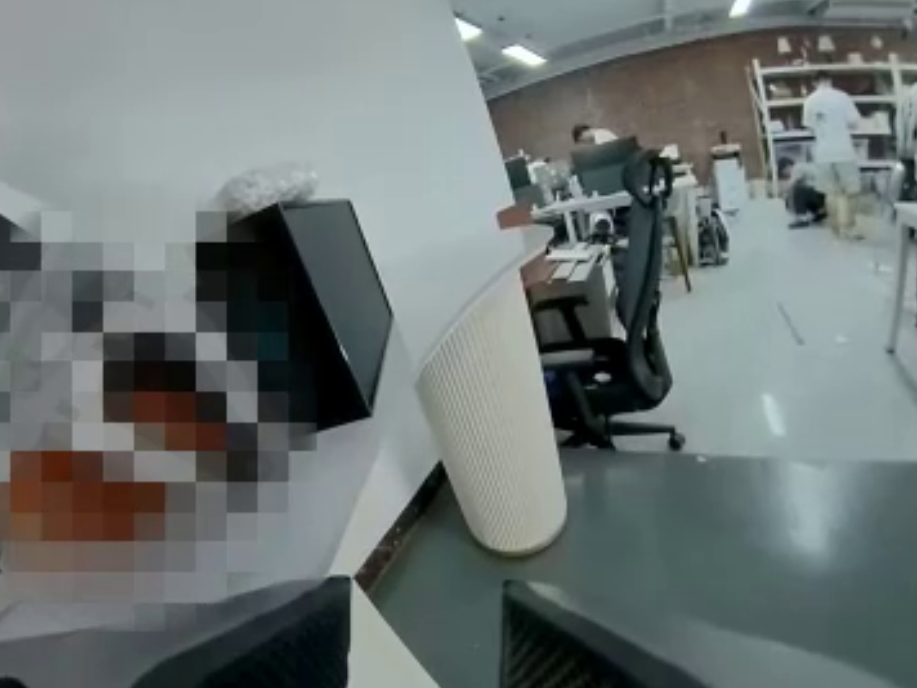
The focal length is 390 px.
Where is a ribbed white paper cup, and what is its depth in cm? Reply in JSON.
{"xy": [498, 400], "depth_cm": 76.7}
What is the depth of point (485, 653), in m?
0.767
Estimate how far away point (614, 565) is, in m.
0.869
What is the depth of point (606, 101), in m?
4.094
